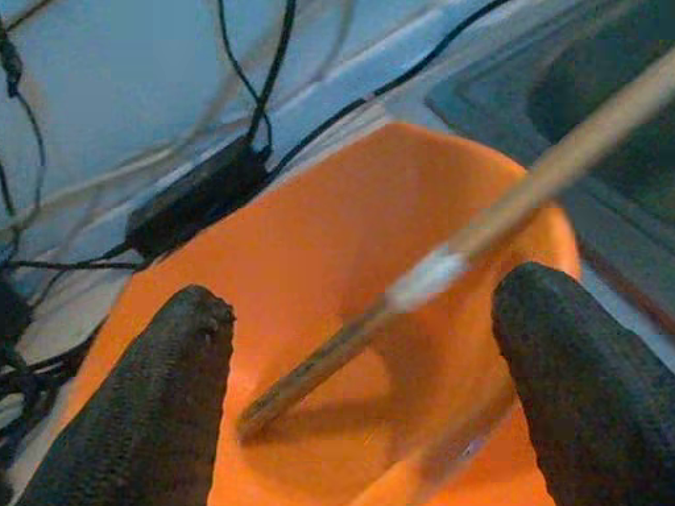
> what's the real distance point (5, 162) to point (564, 442)
20.2 in
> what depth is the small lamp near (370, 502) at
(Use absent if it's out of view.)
absent
> Judging from the image, how far is point (199, 482) from point (115, 431)?
0.9 in
